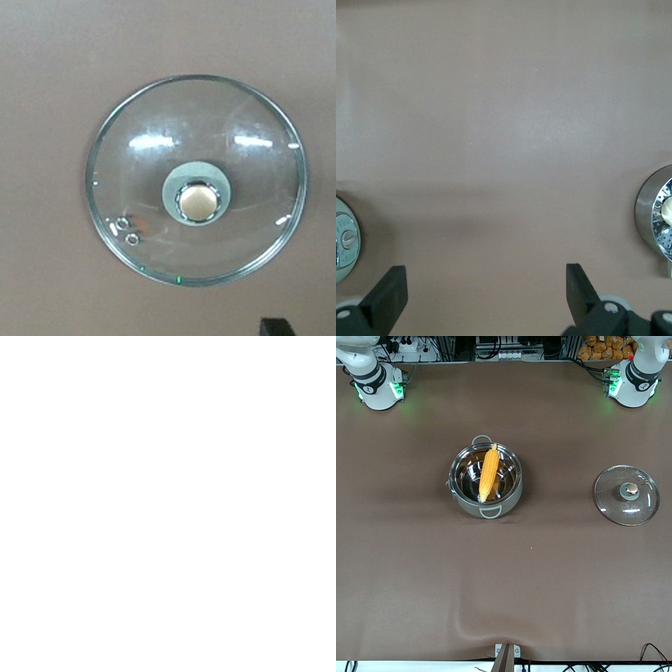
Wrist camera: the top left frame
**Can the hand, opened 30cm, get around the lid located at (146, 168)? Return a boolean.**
True

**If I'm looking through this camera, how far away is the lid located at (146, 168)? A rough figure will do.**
About 58cm.

